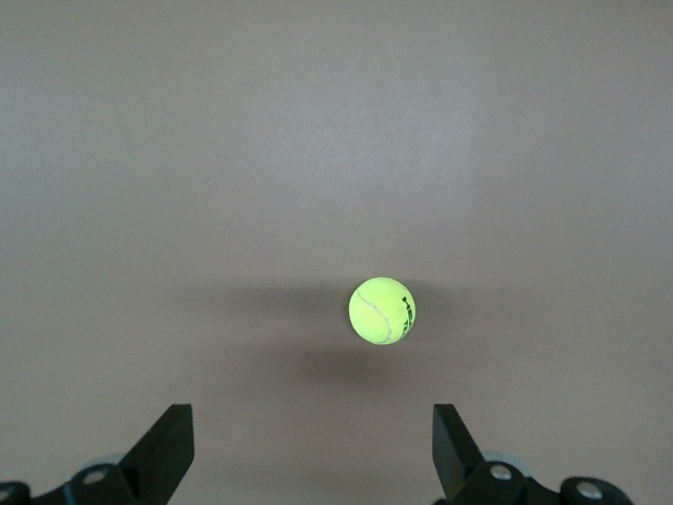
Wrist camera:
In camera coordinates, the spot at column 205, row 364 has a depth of 0.451 m.
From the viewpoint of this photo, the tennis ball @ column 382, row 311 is 0.388 m away.
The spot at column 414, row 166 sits 0.420 m from the camera.
